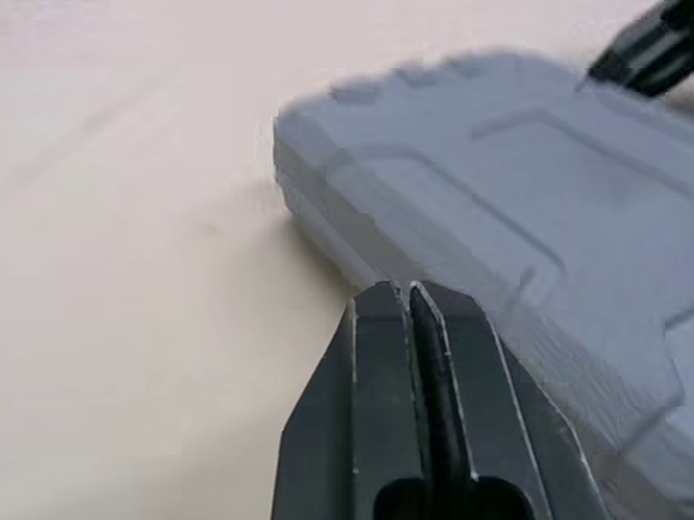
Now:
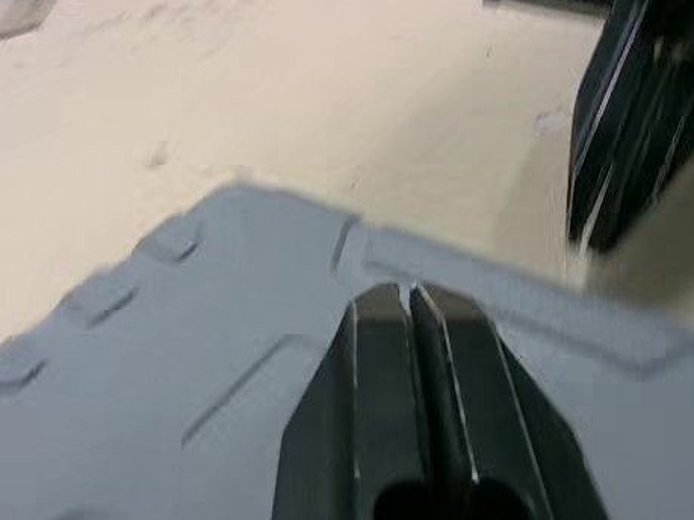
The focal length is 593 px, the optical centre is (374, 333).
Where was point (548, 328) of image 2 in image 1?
out of view
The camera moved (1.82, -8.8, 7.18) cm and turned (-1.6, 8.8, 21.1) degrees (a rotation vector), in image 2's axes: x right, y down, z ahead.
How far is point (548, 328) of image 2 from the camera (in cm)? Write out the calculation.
In image 1: out of view, so can't triangulate
Estimated depth ≈ 11.1 cm
